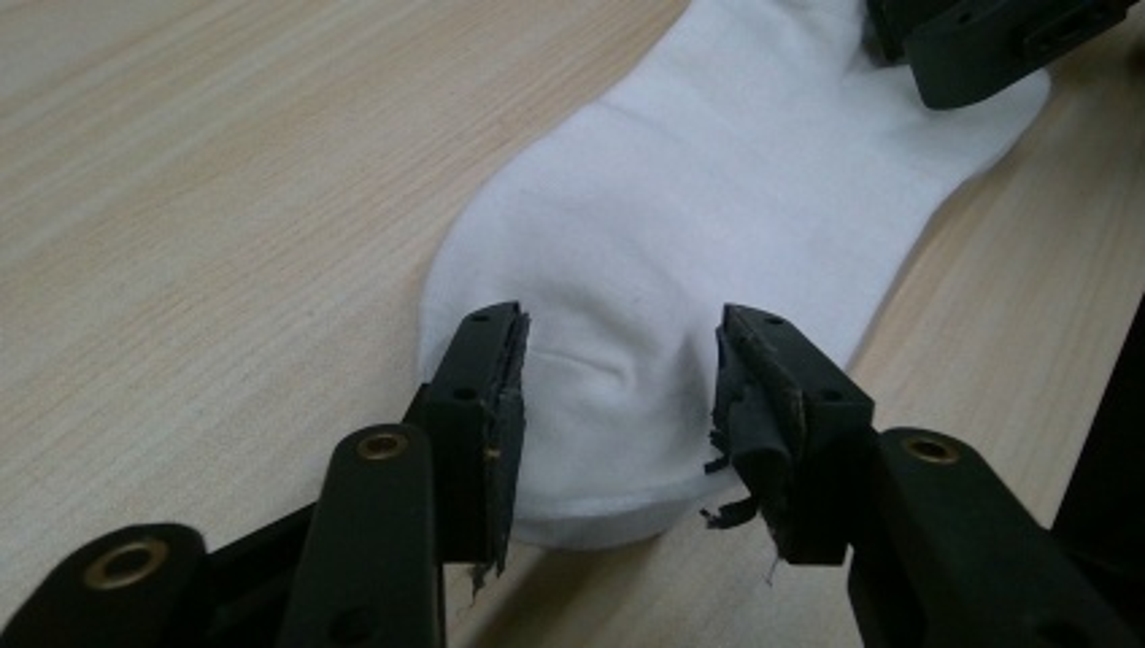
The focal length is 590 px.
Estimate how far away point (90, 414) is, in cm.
10.4
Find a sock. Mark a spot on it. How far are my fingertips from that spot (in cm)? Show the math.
Where the fingertips would meet: at (622, 363), depth ≈ 11.4 cm
Sock: at (676, 228), depth ≈ 12.2 cm
Ahead = object depth − fingertip depth = 12.2 − 11.4 = 0.8 cm
Right of the fingertips ≈ 1.2 cm
Down from the fingertips ≈ -2.7 cm
Straight-line distance = √(ahead² + right² + down²) = √(0.8² + 1.2² + (-2.7)²) = 3.1 cm
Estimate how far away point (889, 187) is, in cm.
14.9
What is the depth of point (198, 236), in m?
0.122
